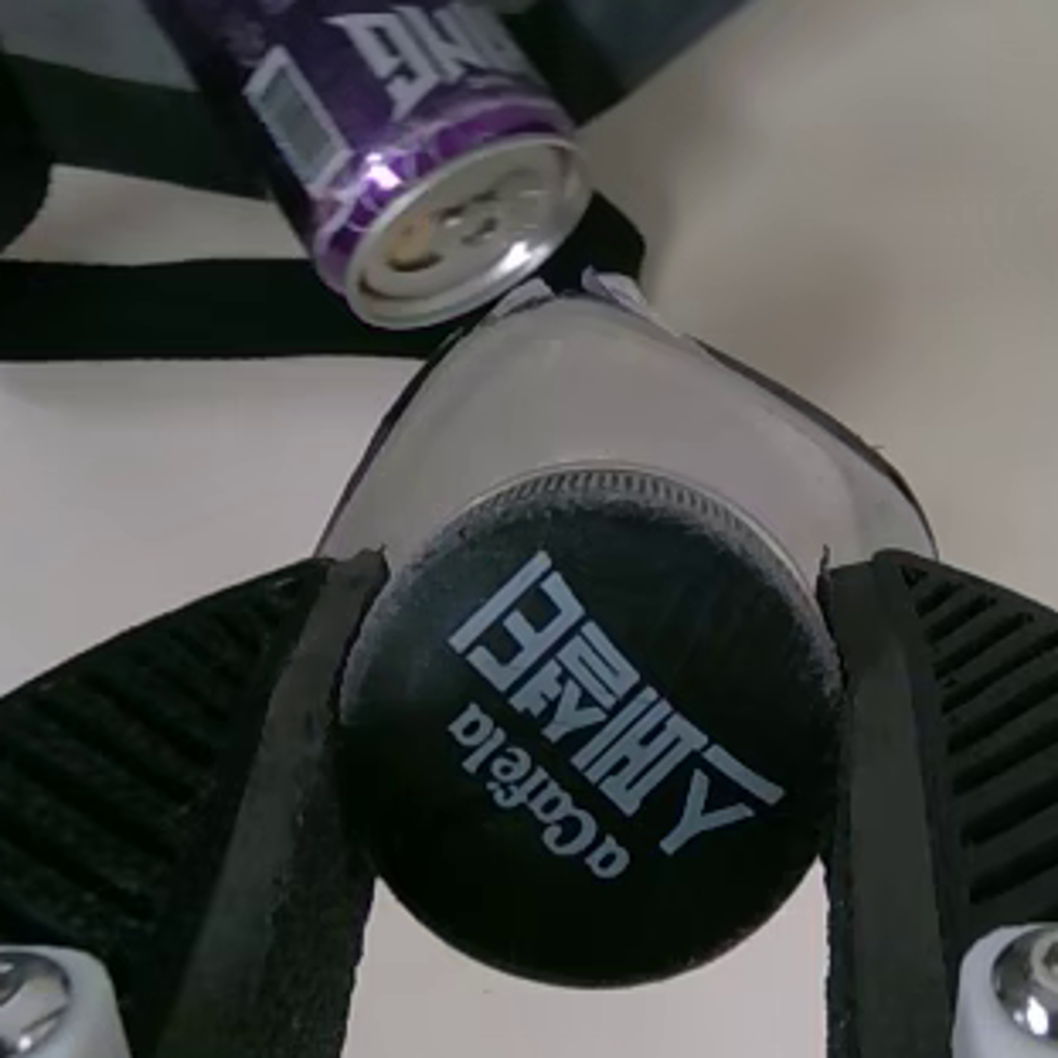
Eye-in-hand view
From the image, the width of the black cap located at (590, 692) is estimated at 1.4 inches.
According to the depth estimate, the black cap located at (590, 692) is 3.8 inches from the camera.
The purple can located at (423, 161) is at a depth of 9.8 inches.
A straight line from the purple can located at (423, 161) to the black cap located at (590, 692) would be 6.9 inches long.
